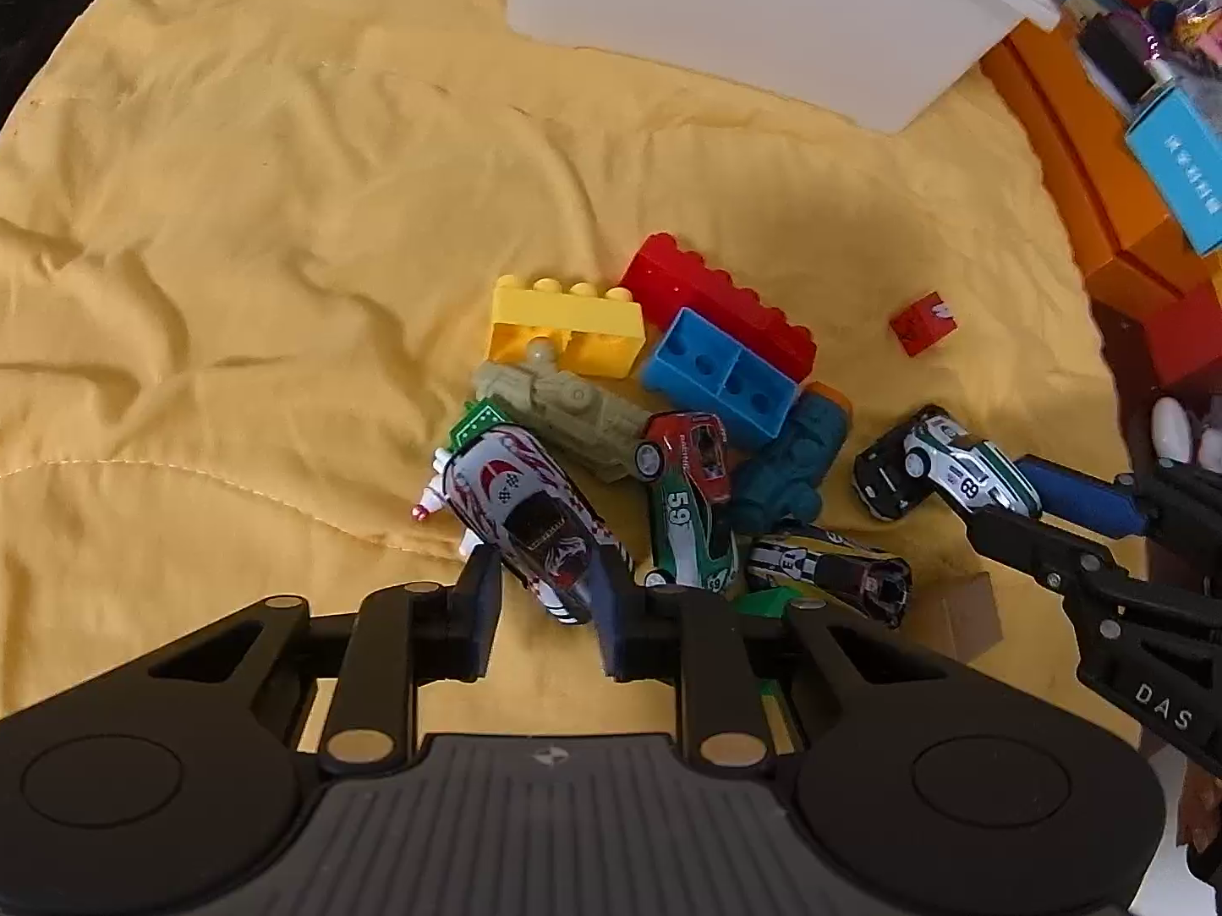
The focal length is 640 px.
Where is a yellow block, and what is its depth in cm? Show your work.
Position in the image: (594, 333)
Opposite edges: (492, 317), (644, 336)
Span in the image = sqrt((644 - 492)^2 + (336 - 317)^2) = 153 px
Physical span: about 4.8 cm
Depth = focal length * physical span / span in the image = 640 * 4.8 / 153 = 20.1 cm
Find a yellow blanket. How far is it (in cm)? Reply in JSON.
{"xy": [190, 330], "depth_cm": 18.7}
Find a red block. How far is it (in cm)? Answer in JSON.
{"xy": [670, 280], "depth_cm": 20.9}
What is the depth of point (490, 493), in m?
0.154
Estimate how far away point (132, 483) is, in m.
0.167
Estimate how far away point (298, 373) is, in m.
0.188
